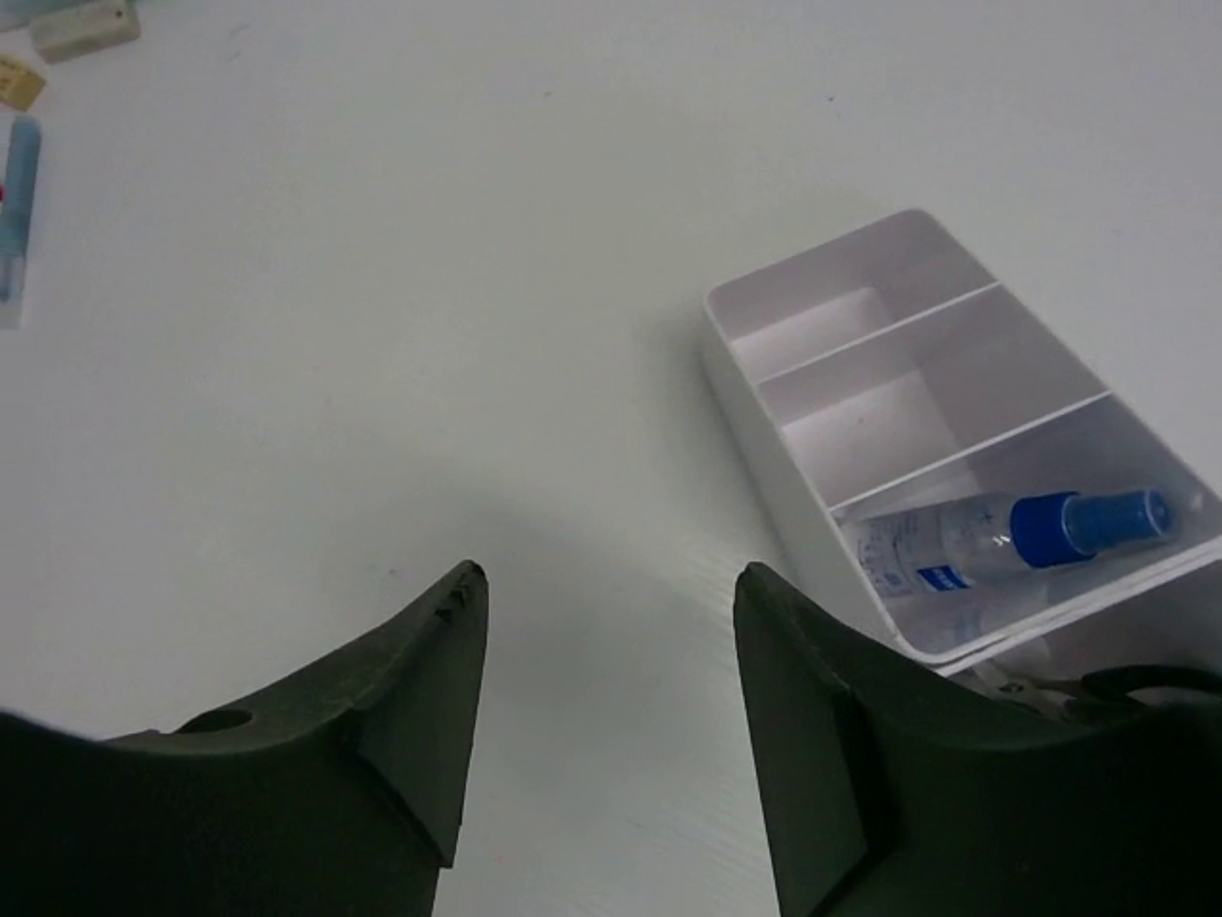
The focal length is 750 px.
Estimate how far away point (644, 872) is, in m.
0.310
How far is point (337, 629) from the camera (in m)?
0.340
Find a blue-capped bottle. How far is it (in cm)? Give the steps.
Location: (1003, 535)
Edge pixels: (1007, 495), (1022, 578)
Size in pixels = √((1022 - 1007)² + (578 - 495)²) = 84 px
True size ≈ 2.7 cm
Distance = focal length · true size / size in pixels = 750 · 2.7 / 84 = 24.1 cm
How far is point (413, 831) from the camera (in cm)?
9.4
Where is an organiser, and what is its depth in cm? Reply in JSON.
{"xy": [898, 411], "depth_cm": 33.5}
